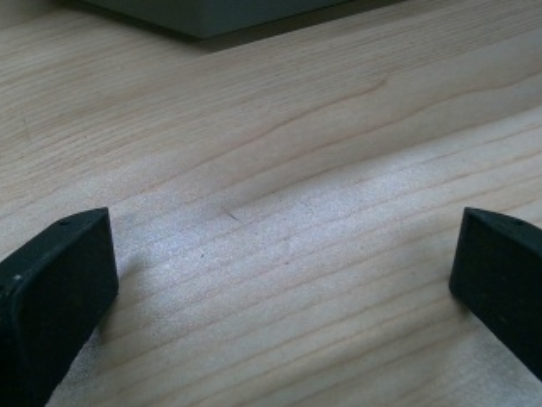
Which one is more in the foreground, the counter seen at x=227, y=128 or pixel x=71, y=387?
pixel x=71, y=387

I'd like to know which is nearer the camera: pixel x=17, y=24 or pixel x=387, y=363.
pixel x=387, y=363

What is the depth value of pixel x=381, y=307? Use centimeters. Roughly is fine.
10

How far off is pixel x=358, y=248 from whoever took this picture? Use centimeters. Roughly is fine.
10

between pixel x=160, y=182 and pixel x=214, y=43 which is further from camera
pixel x=214, y=43

